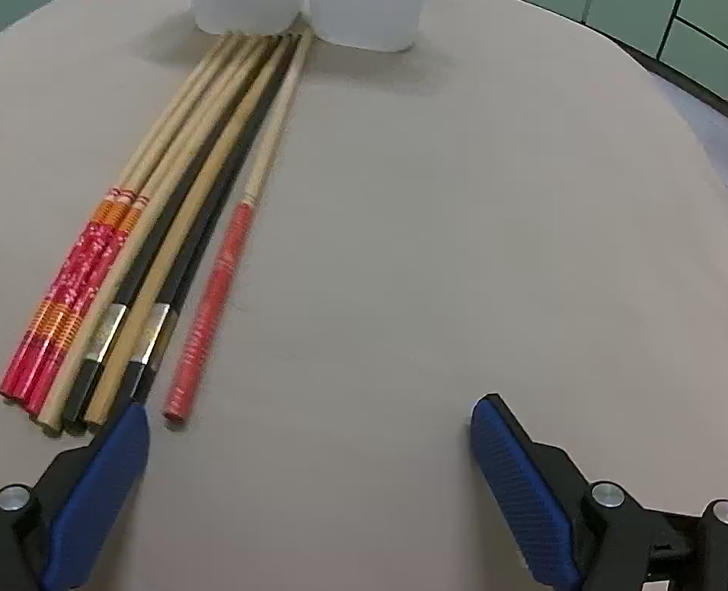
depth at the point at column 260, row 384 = 12.3cm
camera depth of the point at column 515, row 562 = 10.0cm
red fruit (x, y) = not in frame
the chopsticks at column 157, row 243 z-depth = 14.3cm
